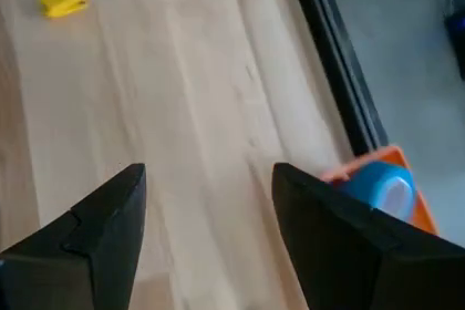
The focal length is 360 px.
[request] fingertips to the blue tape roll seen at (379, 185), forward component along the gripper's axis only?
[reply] 6.3 in
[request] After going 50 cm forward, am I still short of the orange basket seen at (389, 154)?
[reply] No
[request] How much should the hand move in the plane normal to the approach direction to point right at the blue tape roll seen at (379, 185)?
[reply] Right by 5.9 in, then down by 4.0 in
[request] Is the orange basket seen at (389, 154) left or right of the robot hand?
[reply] Right
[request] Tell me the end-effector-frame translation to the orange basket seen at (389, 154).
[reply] Right by 6.9 in, then down by 3.6 in, then forward by 7.7 in
